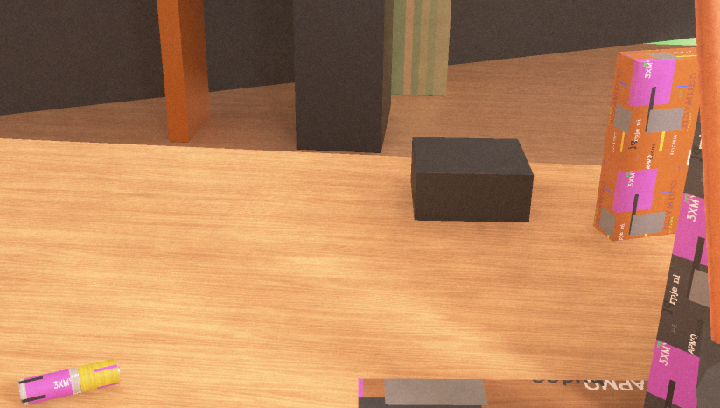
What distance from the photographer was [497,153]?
87.1 centimetres

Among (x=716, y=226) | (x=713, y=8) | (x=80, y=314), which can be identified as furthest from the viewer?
(x=80, y=314)

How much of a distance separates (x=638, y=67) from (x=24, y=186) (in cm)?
64.9

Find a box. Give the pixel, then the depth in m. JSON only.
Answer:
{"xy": [471, 179], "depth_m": 0.823}

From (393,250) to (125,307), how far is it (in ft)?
0.815

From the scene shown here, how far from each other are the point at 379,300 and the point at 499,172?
206mm

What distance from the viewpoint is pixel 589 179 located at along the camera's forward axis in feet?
3.108

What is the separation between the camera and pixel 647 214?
0.803 metres

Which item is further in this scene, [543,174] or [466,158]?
[543,174]

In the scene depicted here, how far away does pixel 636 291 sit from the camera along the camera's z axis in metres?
0.717

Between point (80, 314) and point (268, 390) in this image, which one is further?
point (80, 314)

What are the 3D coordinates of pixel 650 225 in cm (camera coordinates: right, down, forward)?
(28.4, 2.1, 80.9)

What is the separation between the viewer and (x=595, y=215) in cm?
83.0

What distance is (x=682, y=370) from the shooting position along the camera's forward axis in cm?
51.1

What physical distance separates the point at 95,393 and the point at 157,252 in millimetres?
212

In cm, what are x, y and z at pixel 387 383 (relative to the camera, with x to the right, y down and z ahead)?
(2.0, 12.8, 59.4)

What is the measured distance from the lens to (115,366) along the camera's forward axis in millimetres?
582

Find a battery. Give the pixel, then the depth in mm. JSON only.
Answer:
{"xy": [68, 382], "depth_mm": 569}

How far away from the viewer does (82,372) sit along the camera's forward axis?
1.883 ft
